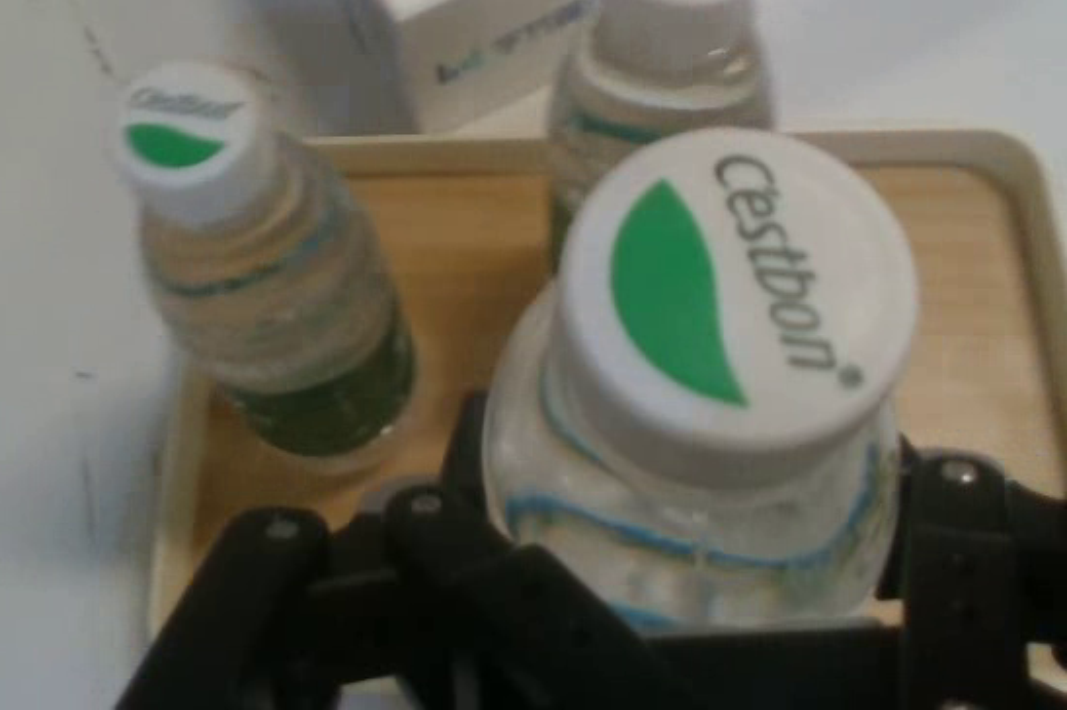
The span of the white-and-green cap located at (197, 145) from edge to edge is 0.033 m.
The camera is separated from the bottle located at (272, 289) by 0.278 m.
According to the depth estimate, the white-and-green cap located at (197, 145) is 0.243 m from the camera.
